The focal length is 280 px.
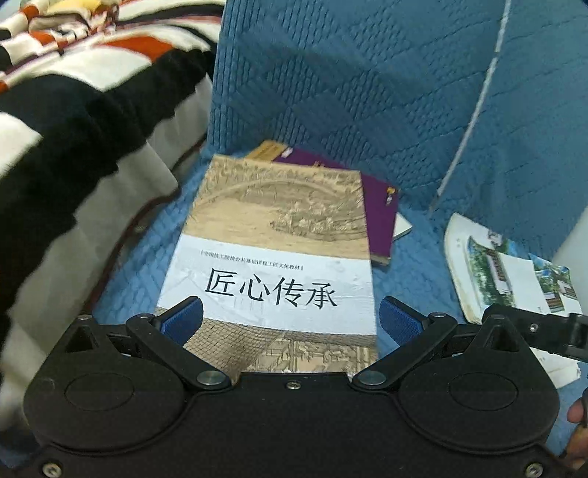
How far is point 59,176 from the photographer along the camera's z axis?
0.523 ft

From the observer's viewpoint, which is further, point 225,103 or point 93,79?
point 225,103

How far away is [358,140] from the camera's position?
0.37 metres

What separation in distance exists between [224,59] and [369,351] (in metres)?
0.38

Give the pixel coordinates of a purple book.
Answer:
(378,220)

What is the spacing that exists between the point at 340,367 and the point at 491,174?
329mm

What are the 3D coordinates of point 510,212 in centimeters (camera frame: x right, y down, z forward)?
(32.9, -2.6, 31.0)

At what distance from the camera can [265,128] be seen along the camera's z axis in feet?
1.25

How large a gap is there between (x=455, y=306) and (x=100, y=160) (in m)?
0.42

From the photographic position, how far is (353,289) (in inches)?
9.69

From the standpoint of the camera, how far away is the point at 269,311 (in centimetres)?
21.8

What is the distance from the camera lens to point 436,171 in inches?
13.80

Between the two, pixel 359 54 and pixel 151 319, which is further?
pixel 359 54

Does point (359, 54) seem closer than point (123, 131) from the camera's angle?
No

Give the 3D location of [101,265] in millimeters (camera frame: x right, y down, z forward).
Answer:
(-194, 36, 229)

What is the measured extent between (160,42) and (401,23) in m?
0.34

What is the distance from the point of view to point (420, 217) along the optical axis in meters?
0.38

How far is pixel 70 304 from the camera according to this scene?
181 mm
